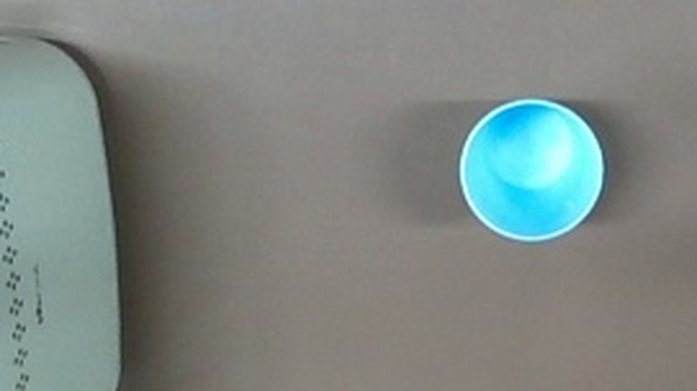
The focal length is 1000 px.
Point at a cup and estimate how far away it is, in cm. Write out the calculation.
Position in the image: (533, 165)
Edges: (459, 172), (605, 172)
Span in pixels = 605 − 459 = 146 px
Physical span ≈ 8.5 cm
Depth = focal length × physical span / span in pixels = 1000 × 8.5 / 146 = 58.2 cm
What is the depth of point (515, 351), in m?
0.646
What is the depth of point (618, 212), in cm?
62.8
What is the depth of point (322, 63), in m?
0.614
